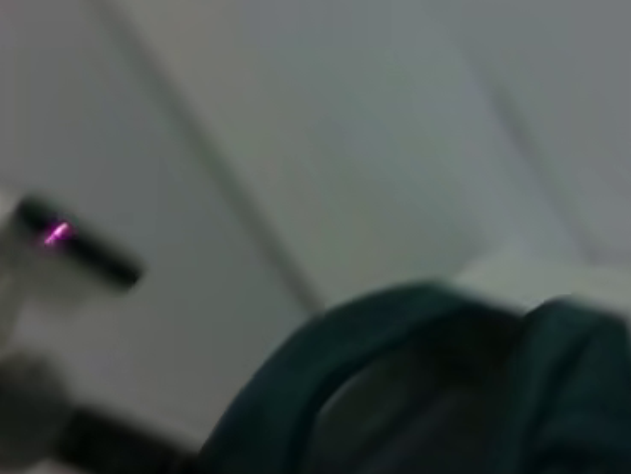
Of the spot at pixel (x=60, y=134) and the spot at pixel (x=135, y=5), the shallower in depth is the spot at pixel (x=135, y=5).
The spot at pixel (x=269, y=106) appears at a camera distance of 108 centimetres.
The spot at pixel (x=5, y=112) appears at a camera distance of 142 centimetres.
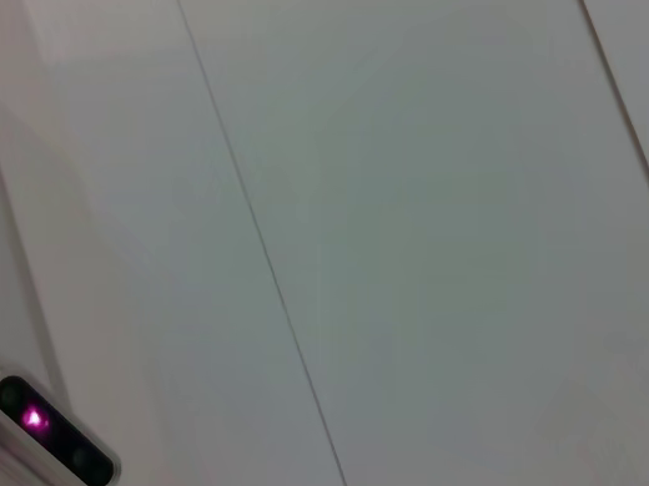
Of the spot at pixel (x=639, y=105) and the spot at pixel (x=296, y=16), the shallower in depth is the spot at pixel (x=639, y=105).
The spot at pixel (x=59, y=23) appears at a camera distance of 98 centimetres.
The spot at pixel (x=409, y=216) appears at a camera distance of 52 centimetres.
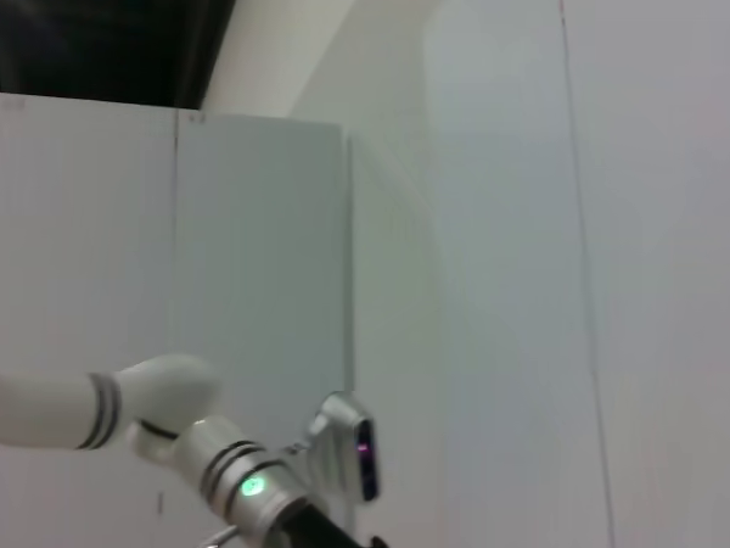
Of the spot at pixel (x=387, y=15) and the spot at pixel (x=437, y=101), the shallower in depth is the spot at pixel (x=437, y=101).
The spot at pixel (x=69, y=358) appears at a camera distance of 145 centimetres.
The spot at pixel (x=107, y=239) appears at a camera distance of 152 centimetres.
